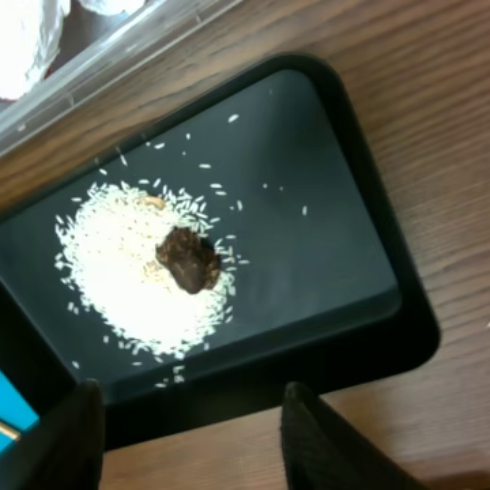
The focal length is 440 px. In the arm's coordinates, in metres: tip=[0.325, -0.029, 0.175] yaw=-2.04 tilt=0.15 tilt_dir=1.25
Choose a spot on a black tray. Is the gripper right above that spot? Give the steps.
Black tray: at (332, 328)
Where the gripper would land: (240, 169)
Error right in the image ≈ 0.067 m
Error up in the image ≈ -0.103 m
Image right, in the arm's axes = (cos(yaw), sin(yaw)) = (cos(-2.04), sin(-2.04)) = (-0.452, -0.892)
Image up, in the arm's axes = (-sin(yaw), cos(yaw)) = (0.892, -0.452)
Move = error right × image right + error up × image up = 0.067 × (-0.452, -0.892) + (-0.103) × (0.892, -0.452) = (-0.122, -0.013) m
Target = tip + move = (0.325, -0.029) + (-0.122, -0.013) = (0.203, -0.042) m
Length of the move = √((-0.122)² + (-0.013)²) = 0.123 m
Lined up (within 0.02 m)? 0.123 ≥ 0.02, so no
